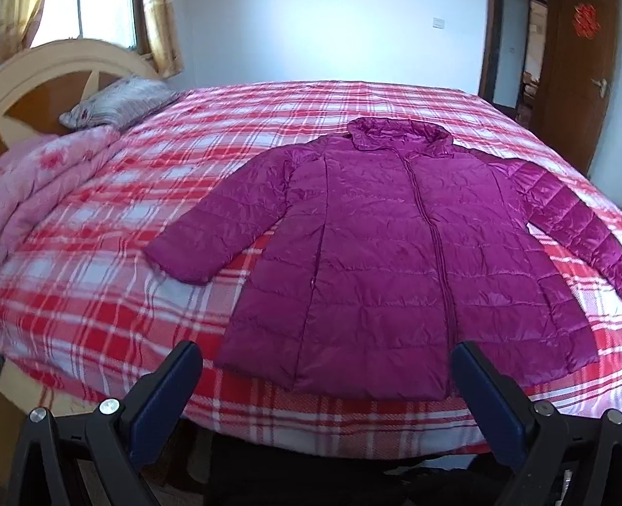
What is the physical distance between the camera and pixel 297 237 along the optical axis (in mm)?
396

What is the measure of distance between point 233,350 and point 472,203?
404mm

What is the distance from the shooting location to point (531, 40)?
8.228 ft

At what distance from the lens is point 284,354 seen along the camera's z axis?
0.287 metres

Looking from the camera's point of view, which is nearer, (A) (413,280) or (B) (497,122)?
(A) (413,280)

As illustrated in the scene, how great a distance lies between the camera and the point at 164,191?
549 millimetres

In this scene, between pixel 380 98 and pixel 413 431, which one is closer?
pixel 413 431

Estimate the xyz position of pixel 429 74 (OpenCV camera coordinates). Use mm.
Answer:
(979, -1507, 2046)

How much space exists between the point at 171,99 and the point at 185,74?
1.070 metres

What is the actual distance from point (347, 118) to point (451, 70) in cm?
195.9

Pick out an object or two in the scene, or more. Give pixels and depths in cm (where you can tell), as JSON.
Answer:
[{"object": "red plaid bed", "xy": [94, 291], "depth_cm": 34.4}, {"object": "folded pink quilt", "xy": [31, 189]}, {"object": "striped pillow", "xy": [119, 101], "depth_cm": 97.2}]

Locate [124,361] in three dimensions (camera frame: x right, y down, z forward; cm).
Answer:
(-21.9, 12.5, 28.1)

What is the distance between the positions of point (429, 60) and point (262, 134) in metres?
2.086

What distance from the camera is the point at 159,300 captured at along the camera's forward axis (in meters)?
0.340

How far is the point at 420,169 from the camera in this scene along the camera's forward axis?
20.77 inches

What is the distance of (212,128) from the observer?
827mm

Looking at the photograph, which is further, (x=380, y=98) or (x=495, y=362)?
(x=380, y=98)

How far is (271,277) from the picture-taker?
13.77 inches
